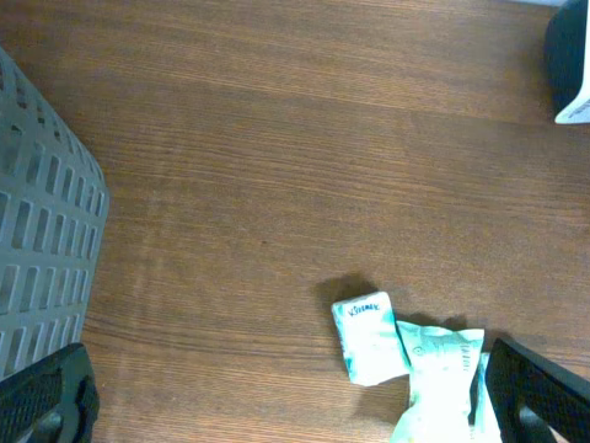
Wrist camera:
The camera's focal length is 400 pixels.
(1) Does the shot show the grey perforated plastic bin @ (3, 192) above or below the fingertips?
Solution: above
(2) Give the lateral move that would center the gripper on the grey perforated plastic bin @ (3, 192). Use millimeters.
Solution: 156 millimeters to the left
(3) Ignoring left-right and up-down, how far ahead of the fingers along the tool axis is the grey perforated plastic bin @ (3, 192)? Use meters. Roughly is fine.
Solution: 0.13 meters
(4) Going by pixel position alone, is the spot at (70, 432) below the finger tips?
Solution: yes
